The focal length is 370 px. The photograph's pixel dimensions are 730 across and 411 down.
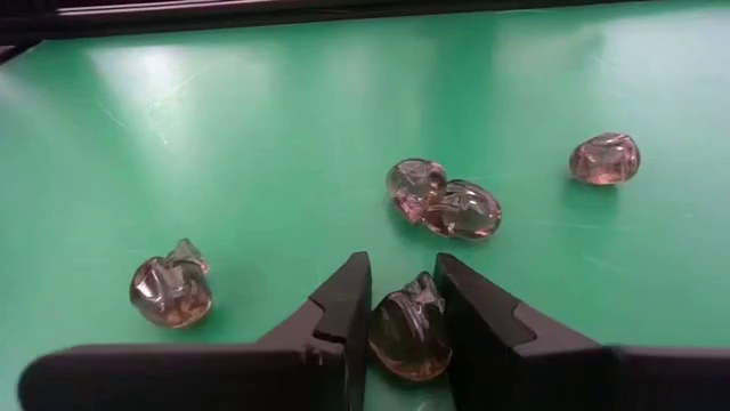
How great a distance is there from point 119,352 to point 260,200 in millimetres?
108

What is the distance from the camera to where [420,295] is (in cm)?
9.3

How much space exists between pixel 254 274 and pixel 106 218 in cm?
6.7

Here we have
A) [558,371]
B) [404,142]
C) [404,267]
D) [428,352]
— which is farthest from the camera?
[404,142]

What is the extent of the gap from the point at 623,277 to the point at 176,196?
0.513 feet

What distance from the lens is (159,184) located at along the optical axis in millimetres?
149

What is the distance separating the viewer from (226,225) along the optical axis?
132 millimetres

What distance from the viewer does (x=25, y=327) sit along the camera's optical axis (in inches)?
4.18

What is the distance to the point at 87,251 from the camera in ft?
0.412

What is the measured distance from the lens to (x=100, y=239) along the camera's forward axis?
129mm

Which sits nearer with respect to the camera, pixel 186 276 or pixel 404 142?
pixel 186 276

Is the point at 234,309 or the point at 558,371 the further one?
the point at 234,309

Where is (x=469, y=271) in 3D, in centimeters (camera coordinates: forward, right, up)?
(9.0, 2.5, -1.6)

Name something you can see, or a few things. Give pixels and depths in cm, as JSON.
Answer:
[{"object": "single", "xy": [603, 159], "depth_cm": 12.5}, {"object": "smoky-brown trinket", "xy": [407, 335], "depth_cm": 8.6}]

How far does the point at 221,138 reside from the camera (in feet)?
0.557

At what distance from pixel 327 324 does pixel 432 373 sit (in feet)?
0.120

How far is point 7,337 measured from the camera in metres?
0.104

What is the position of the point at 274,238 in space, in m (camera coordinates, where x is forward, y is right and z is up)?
(0.127, -0.032, -0.011)
